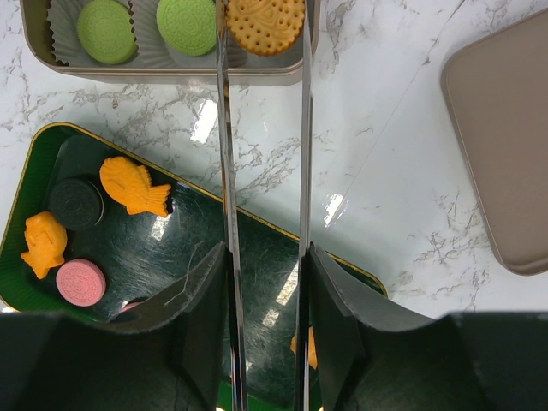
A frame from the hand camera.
### Would the green cookie at pixel (107, 38) be on the right or left hand side of a person facing the camera head-on?
Right

### Would tapping the green cookie at pixel (107, 38) from the right move it closer to the middle of the image?
No

### To tow the dark green tray at pixel (143, 252) closer to the centre of the photo, which side of it should the rope be tied to, right or left?
Right

